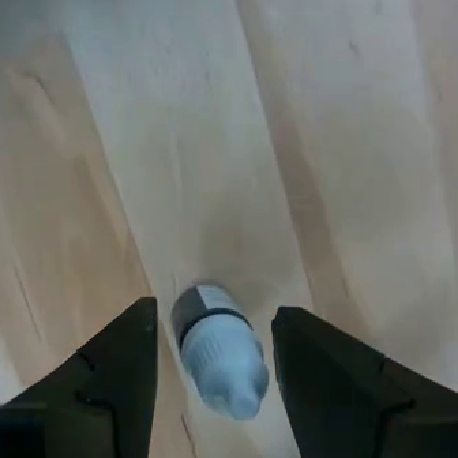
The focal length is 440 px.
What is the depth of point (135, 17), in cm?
11.0
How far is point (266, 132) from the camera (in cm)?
11.9
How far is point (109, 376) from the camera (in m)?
0.066
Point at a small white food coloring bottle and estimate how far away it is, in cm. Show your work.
Location: (218, 350)
Edges: (186, 372), (254, 334)
Size in the image = √((254 - 186)² + (372 - 334)²) = 78 px
Actual size ≈ 1.6 cm
Distance from the camera = focal length × actual size / size in the image = 440 × 1.6 / 78 = 9.0 cm
